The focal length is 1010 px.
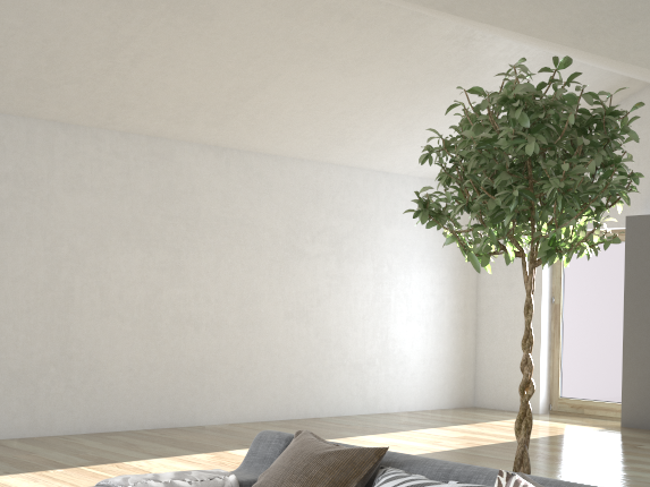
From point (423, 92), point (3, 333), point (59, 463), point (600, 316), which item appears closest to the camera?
point (59, 463)

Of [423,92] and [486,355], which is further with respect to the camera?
[486,355]

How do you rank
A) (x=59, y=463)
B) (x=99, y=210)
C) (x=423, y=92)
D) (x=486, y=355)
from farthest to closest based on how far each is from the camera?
(x=486, y=355) > (x=423, y=92) > (x=99, y=210) > (x=59, y=463)

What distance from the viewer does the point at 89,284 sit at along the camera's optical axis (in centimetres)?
906

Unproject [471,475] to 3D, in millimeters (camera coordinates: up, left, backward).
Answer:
(-707, -445, -3030)

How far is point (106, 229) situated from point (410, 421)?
3801 mm

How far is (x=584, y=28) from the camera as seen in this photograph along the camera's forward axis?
6578mm

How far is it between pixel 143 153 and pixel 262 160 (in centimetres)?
141

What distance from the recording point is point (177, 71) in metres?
8.62

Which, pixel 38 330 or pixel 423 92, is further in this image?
pixel 423 92

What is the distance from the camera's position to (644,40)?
21.3 feet

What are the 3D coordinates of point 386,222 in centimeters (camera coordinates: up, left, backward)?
(23, -70, -1159)

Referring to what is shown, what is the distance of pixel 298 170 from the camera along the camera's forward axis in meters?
10.7

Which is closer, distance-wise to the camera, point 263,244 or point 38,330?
point 38,330

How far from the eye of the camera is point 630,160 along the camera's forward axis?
3196 mm

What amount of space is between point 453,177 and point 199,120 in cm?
630

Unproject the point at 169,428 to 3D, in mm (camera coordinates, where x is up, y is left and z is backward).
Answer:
(-1769, 1483, -9489)

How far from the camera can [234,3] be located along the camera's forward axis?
7.90 meters

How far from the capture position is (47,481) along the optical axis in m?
6.45

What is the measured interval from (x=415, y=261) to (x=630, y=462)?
14.6 feet

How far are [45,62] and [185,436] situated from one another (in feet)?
11.2

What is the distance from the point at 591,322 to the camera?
11589 mm

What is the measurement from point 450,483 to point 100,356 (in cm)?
657
